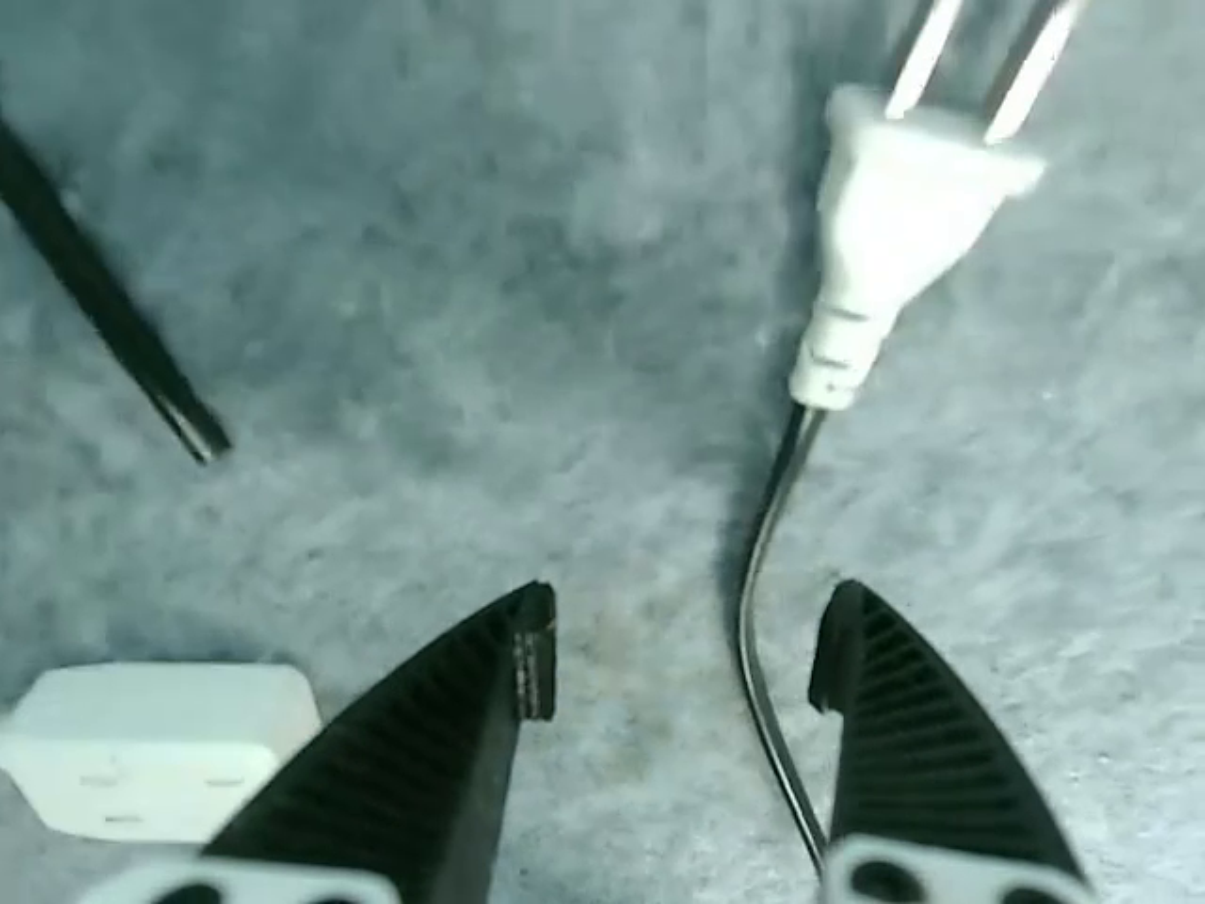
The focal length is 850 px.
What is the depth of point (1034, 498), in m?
0.14
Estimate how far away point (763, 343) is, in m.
0.12
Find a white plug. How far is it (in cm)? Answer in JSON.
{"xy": [123, 752], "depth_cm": 14.0}
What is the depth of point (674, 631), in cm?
15.3
